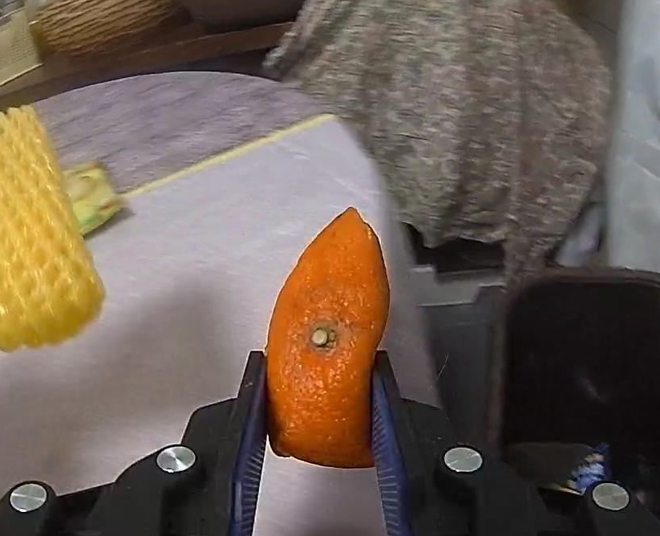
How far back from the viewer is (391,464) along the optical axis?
0.09 metres

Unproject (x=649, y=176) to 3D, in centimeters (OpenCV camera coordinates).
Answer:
(34.9, -9.5, 44.9)

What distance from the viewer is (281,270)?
250 millimetres

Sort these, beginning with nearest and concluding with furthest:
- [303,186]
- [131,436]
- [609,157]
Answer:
[131,436] → [303,186] → [609,157]

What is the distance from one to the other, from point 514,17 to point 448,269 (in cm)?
57.0

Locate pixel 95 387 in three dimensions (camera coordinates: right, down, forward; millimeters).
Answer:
(-107, 56, 204)

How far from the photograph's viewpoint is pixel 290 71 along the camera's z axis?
2.528ft

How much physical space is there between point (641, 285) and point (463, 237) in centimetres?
55.4

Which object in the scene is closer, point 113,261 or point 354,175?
point 113,261

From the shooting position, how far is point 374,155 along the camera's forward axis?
2.791ft

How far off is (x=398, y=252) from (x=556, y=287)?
0.24 meters

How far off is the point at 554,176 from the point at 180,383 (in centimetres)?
83.1

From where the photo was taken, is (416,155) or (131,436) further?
(416,155)

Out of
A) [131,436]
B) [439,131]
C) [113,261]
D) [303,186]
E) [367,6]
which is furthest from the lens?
[439,131]

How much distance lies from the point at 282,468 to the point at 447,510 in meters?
0.11

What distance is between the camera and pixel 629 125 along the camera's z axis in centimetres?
45.6

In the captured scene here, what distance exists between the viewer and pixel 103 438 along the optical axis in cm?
18.3

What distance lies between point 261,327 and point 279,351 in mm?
115

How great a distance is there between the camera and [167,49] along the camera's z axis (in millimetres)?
738

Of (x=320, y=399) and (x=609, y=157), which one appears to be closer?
(x=320, y=399)

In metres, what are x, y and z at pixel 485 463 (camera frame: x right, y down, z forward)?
(0.027, 0.034, 0.078)

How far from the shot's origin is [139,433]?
18.4cm

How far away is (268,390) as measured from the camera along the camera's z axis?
107 mm
